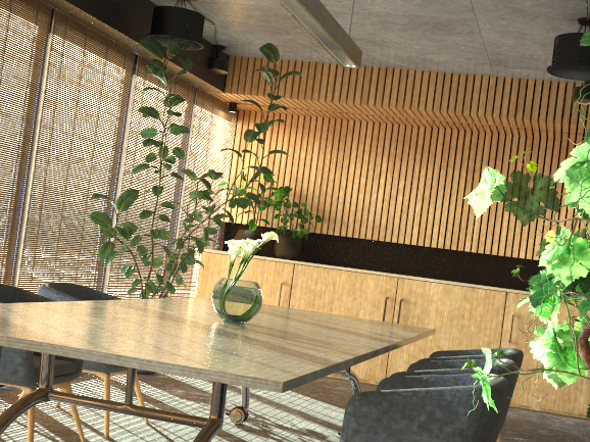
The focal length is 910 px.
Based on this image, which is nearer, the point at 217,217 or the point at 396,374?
the point at 396,374

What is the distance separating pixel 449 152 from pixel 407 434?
7.58 m

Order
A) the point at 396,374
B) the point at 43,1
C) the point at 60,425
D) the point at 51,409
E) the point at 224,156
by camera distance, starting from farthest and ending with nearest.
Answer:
the point at 224,156, the point at 43,1, the point at 51,409, the point at 60,425, the point at 396,374

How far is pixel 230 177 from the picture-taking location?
11536mm

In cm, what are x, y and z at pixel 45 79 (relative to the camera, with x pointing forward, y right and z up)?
(742, -200, 114)

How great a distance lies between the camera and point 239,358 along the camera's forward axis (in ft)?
11.7

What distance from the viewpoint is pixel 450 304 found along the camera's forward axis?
10003 mm

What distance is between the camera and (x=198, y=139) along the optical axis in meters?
10.5

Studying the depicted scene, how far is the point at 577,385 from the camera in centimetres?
956

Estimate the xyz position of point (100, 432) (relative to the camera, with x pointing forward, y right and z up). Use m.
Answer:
(6.15, -1.31, -1.42)

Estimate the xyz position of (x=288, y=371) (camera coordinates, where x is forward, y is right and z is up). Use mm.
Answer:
(3370, -24, -559)

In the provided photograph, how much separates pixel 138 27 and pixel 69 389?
3812mm

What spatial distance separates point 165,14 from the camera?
25.9 ft

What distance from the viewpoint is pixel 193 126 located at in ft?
33.7

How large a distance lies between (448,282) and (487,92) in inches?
83.7

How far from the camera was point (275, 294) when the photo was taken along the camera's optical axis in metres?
10.6

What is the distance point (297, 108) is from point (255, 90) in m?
0.75

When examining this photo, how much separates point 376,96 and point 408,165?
1.26 meters

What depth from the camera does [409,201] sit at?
36.2 ft

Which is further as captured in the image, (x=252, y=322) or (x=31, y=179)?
(x=31, y=179)

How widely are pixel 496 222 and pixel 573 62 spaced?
151 inches

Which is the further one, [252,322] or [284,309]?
[284,309]

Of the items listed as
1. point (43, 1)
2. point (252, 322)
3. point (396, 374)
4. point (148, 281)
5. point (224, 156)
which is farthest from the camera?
point (224, 156)
